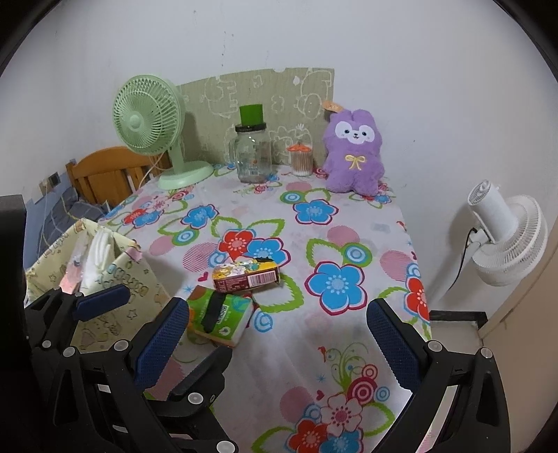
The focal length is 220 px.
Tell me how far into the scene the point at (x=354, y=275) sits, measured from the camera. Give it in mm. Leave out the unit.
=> 270
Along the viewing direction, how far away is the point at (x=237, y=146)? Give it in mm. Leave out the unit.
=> 453
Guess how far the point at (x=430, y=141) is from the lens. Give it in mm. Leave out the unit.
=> 429
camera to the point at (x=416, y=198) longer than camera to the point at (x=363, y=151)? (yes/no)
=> Yes
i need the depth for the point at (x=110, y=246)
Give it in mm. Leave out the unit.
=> 184
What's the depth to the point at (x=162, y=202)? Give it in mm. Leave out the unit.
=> 466
